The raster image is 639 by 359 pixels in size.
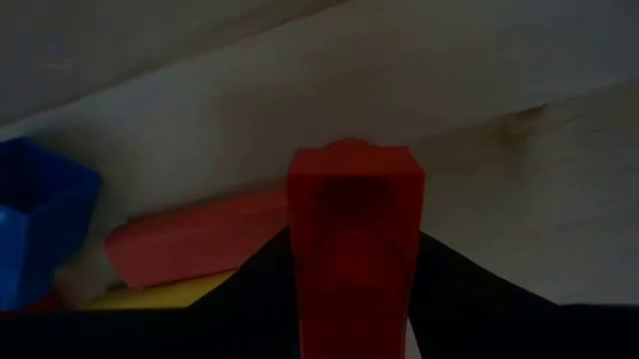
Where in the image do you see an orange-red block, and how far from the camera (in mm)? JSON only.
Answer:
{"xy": [189, 239], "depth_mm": 111}

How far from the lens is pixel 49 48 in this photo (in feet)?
0.333

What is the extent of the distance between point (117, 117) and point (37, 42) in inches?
1.21

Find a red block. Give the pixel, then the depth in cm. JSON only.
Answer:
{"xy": [352, 229], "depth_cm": 7.4}

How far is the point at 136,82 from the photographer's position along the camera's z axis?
0.341 ft

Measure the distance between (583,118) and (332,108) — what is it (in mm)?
77

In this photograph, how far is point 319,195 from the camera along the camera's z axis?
0.071 metres

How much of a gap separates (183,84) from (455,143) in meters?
0.090

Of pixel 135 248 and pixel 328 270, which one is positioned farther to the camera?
pixel 135 248

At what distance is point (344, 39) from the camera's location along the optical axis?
3.72 inches

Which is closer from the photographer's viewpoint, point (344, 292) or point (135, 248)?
point (344, 292)

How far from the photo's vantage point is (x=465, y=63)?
0.311 ft

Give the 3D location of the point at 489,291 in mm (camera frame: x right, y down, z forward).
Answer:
(32, 21, 62)

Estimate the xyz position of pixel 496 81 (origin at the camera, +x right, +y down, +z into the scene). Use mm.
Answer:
(52, -30, 96)

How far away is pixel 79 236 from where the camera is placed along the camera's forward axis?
12.2 centimetres

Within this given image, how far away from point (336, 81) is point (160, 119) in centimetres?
6.1

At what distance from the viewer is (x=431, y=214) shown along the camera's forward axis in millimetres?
116

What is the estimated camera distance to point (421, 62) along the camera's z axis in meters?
0.095
